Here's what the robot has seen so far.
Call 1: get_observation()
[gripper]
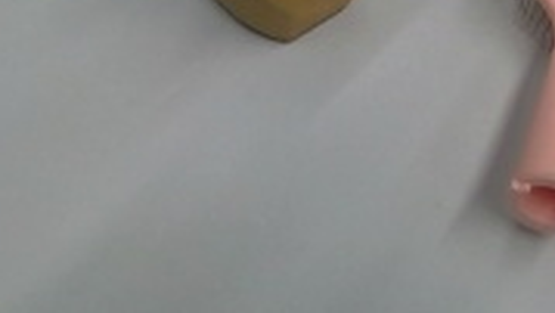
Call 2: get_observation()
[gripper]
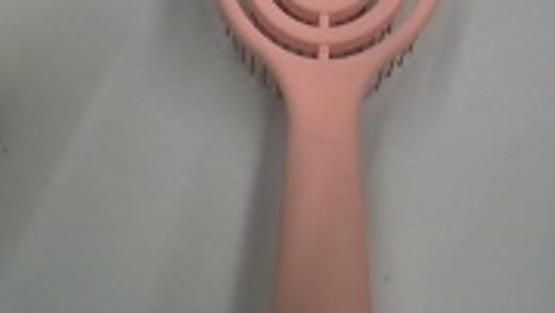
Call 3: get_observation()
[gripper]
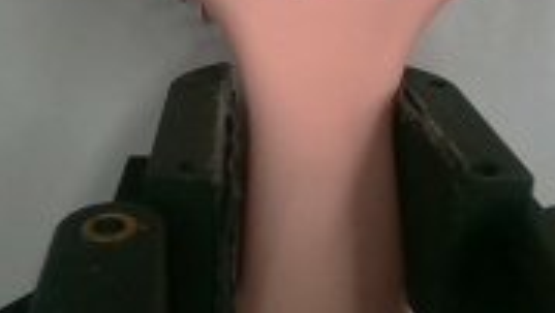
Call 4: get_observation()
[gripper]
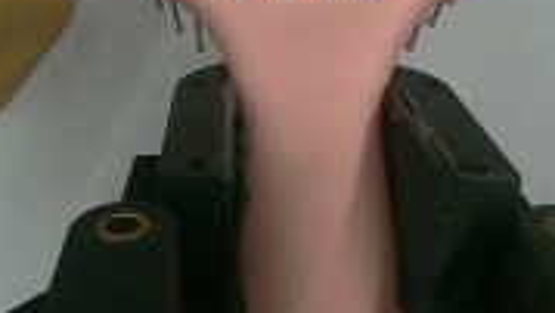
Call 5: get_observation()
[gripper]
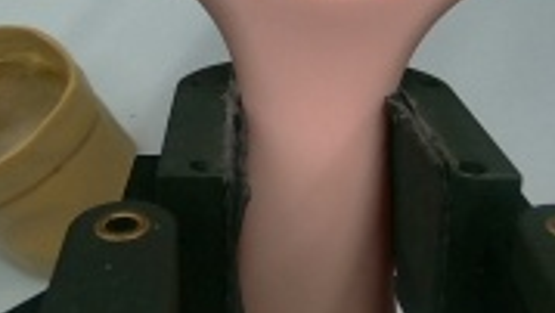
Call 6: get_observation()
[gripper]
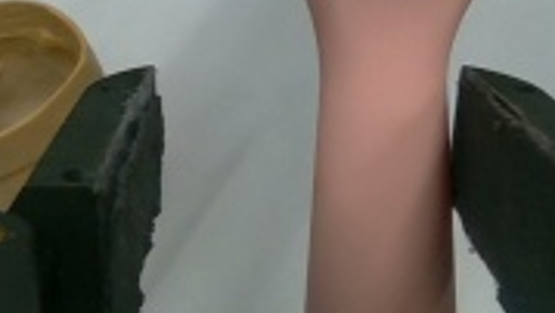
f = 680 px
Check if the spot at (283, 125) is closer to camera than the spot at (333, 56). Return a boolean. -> false
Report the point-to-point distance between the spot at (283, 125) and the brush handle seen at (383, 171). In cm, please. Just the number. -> 20.7
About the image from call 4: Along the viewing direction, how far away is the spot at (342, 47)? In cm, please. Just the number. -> 8.2
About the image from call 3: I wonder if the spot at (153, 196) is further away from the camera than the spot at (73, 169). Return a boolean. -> false
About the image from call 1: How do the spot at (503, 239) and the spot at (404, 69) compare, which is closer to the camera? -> spot at (503, 239)
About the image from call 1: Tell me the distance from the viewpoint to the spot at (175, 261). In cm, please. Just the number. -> 27.4
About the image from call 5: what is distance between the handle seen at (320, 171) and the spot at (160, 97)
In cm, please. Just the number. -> 25.5
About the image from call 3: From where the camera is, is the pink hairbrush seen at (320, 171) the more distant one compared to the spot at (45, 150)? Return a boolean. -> false
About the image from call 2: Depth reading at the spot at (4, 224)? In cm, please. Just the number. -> 21.0
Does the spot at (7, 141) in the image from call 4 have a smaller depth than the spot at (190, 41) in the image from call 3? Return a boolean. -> false
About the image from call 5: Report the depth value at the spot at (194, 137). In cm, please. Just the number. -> 7.9
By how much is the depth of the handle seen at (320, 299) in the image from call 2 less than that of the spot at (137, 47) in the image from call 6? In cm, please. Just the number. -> 17.5
